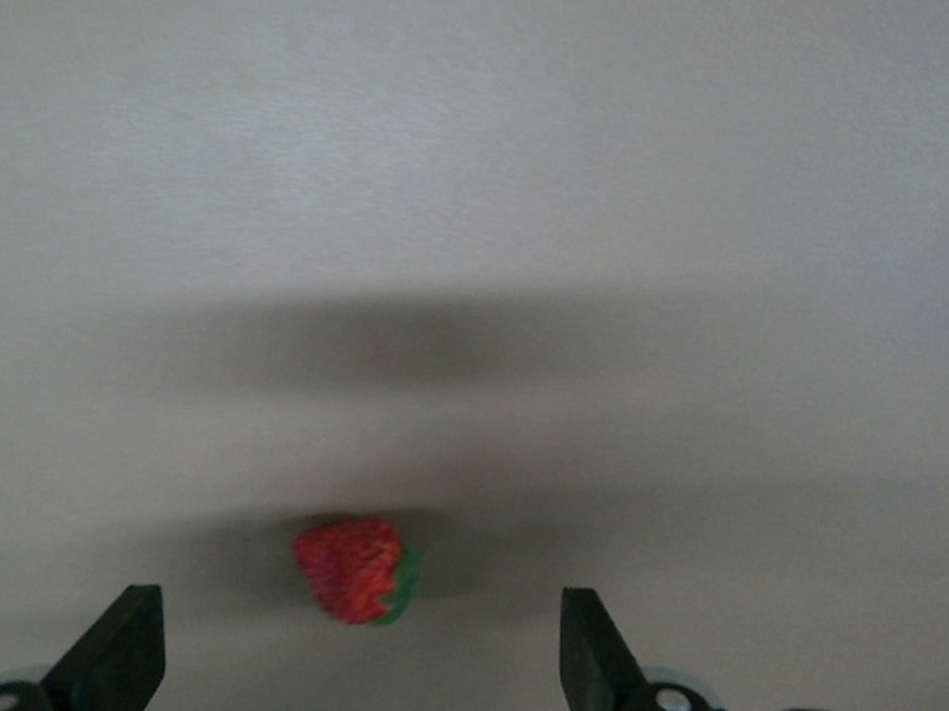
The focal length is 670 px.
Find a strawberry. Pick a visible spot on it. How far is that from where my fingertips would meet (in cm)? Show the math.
Where the fingertips would meet: pixel (364, 601), depth ≈ 16.4 cm
Strawberry: pixel (359, 569), depth ≈ 19.7 cm
Forward = object depth - fingertip depth = 19.7 - 16.4 = 3.3 cm
Right of the fingertips ≈ -0.3 cm
Down from the fingertips ≈ 0.3 cm
Distance = √(forward² + right² + down²) = √(3.3² + (-0.3)² + 0.3²) = 3.3 cm
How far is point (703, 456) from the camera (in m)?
0.221
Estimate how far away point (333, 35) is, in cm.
19.6
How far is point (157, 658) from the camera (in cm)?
14.7
